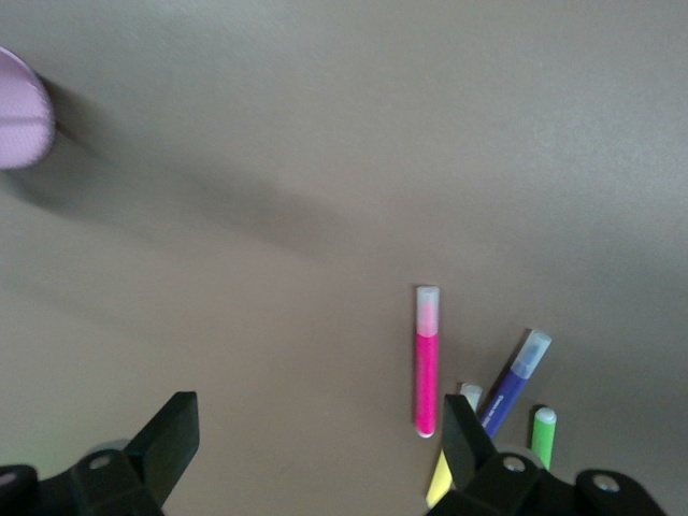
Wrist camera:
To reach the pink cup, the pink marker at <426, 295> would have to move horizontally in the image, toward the left.
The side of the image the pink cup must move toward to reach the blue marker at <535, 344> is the right.
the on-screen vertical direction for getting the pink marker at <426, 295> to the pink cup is up
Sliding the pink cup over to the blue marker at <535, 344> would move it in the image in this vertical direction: down.
